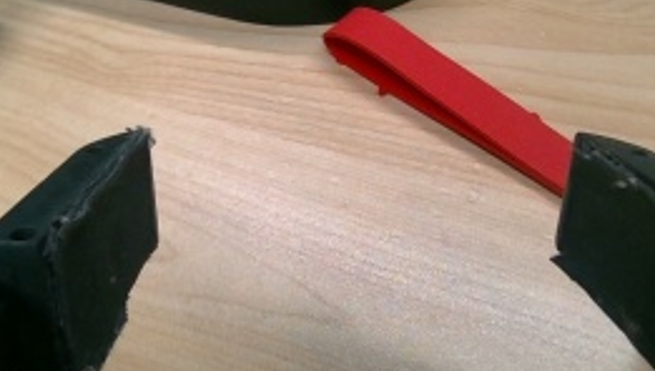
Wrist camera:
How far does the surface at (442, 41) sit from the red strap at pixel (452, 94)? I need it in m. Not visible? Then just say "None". It comes to 0.036 m.
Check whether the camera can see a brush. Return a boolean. false
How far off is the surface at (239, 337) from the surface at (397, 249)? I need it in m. It comes to 0.047 m.
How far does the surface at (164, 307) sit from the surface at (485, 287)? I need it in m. Looks like 0.083 m.
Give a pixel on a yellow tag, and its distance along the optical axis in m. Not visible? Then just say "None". None
